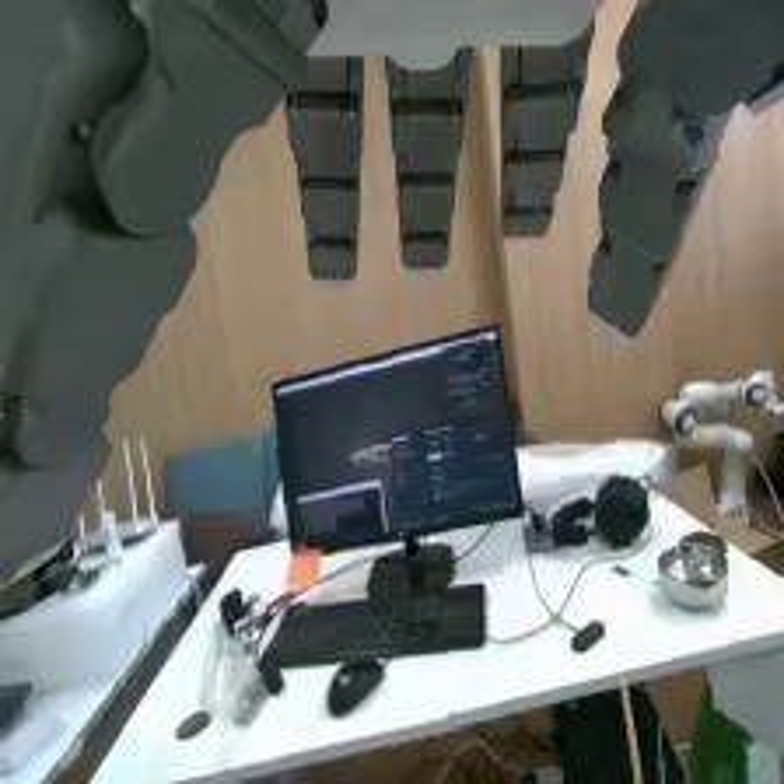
[INFO] length (the dark monitor located at 414,442): 21.1 inches
[INFO] the metal bowl located at 694,572 depth from viewpoint: 32.2 inches
